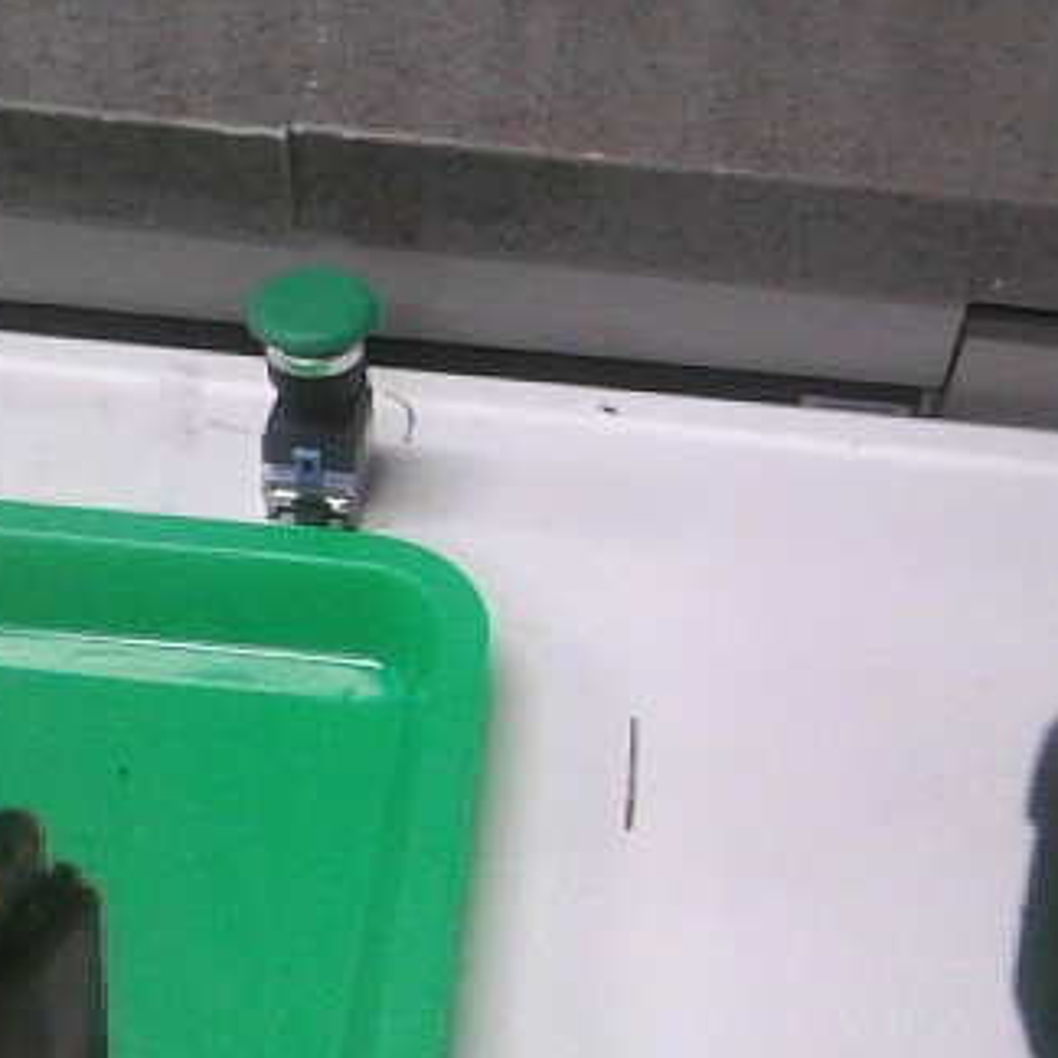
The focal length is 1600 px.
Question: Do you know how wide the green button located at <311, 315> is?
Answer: 37 mm

